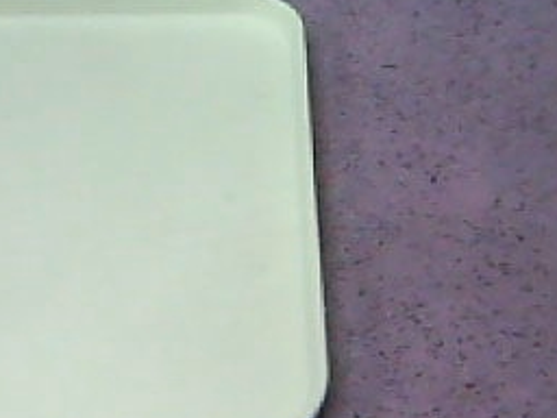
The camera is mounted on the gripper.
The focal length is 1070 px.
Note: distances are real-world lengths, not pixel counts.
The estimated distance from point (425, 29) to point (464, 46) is 2.2 cm.
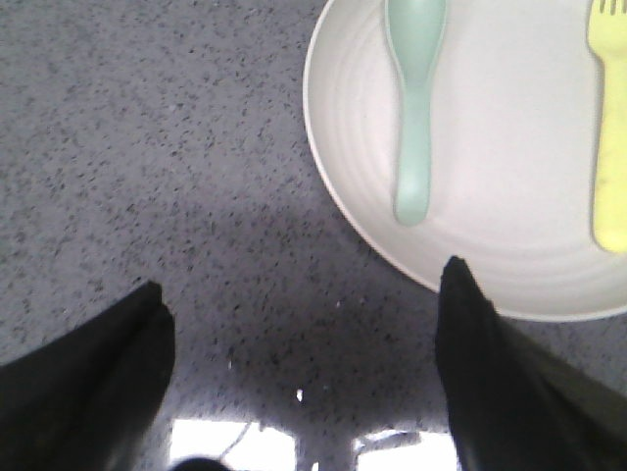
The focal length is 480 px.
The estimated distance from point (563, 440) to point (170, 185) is 23.4 cm.
